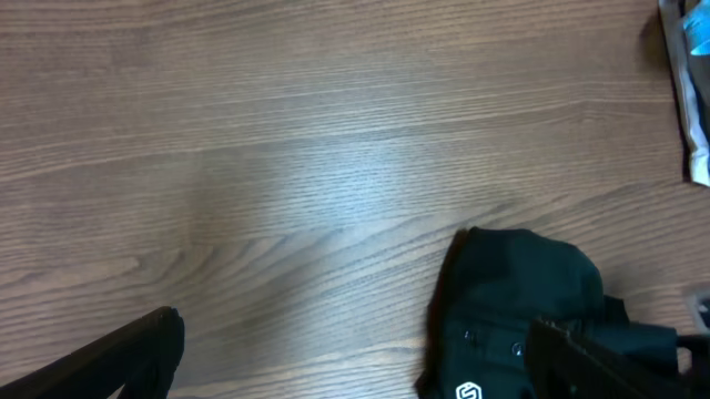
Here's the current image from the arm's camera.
Robot, is the garment @ (521, 277) under 200 millimeters from your finger tips?
Options: No | Yes
No
